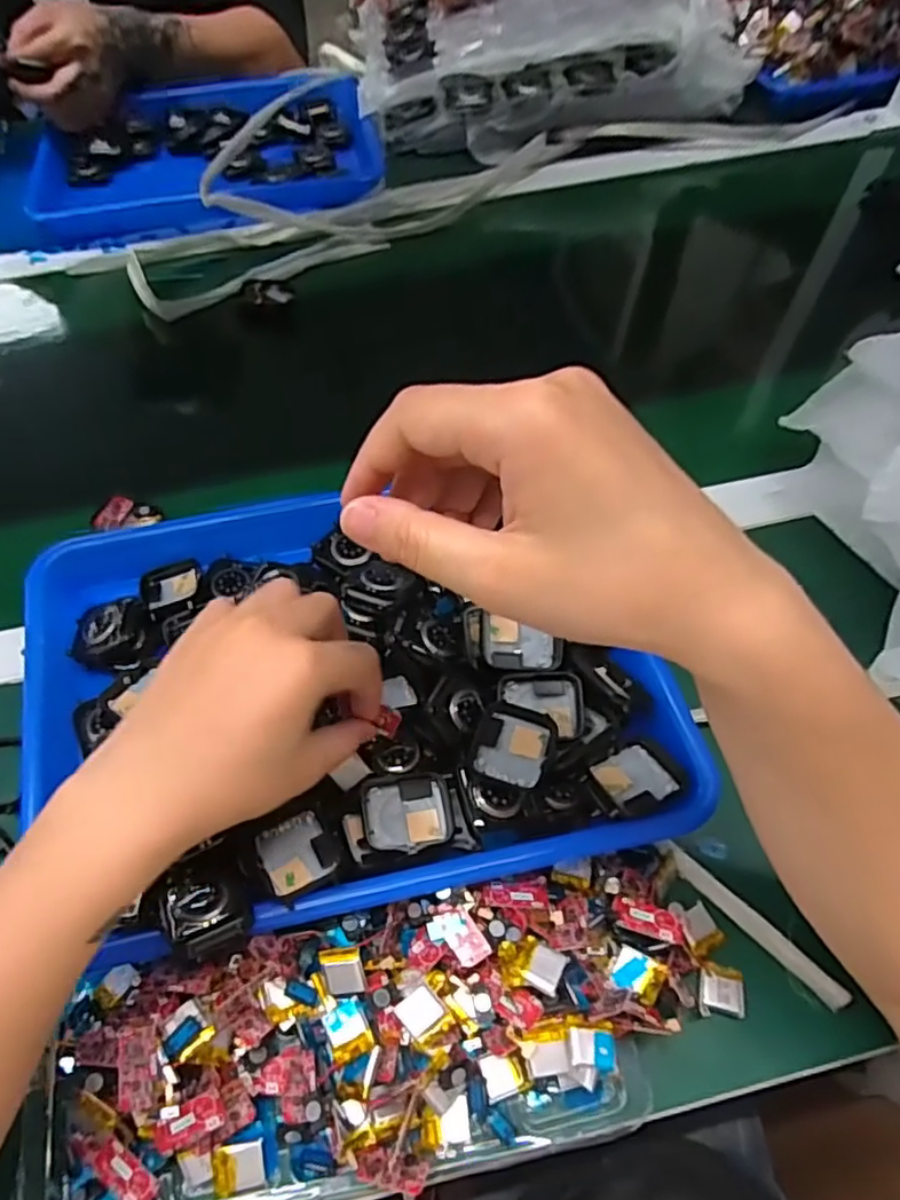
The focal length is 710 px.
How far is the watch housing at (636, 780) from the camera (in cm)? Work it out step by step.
Edge pixels: (603, 800), (667, 759)
True span ~ 3.6 cm
Apparent span = sqrt((667 - 603)**2 + (800 - 759)**2) = 76 px
Depth = focal length * true span / apparent span = 710 * 3.6 / 76 = 33.6 cm
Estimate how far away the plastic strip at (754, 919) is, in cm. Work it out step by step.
Edge pixels: (662, 845), (846, 1007)
True span ~ 11.5 cm
Apparent span = sqrt((846 - 662)**2 + (1007 - 845)**2) = 245 px
Depth = focal length * true span / apparent span = 710 * 11.5 / 245 = 33.3 cm
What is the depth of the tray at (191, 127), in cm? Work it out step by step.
Edge pixels: (27, 185), (379, 136)
True span ~ 34.6 cm
Apparent span = sqrt((379 - 27)**2 + (185 - 136)**2) = 355 px
Depth = focal length * true span / apparent span = 710 * 34.6 / 355 = 69.2 cm
